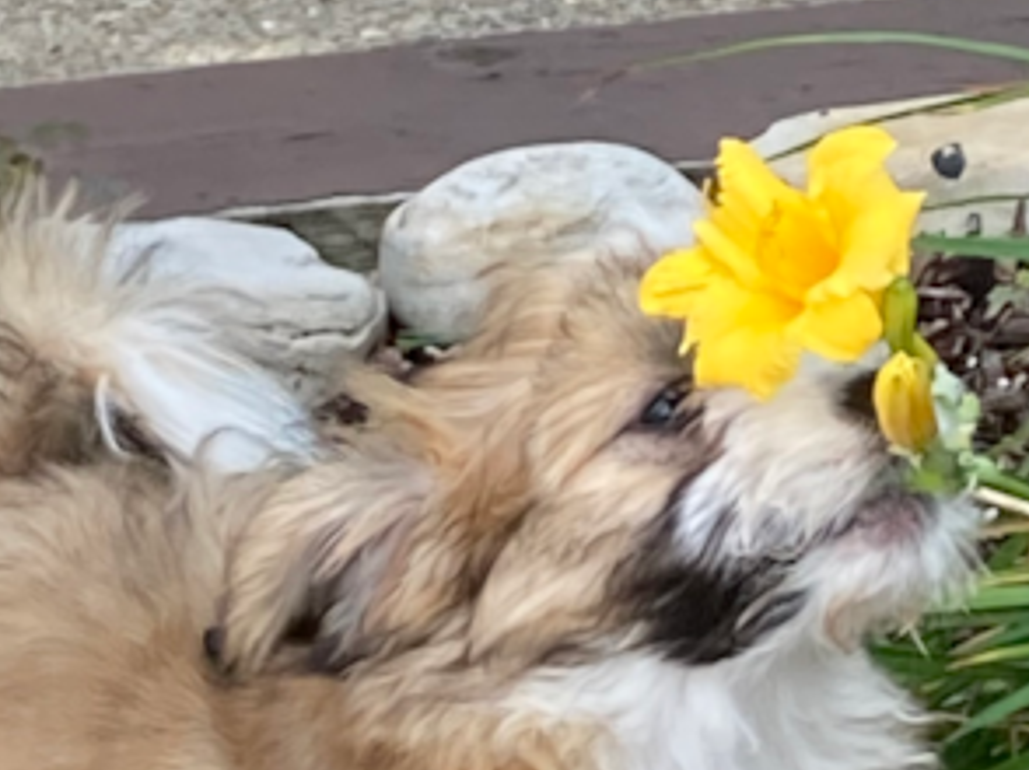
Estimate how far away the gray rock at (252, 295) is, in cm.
444.5
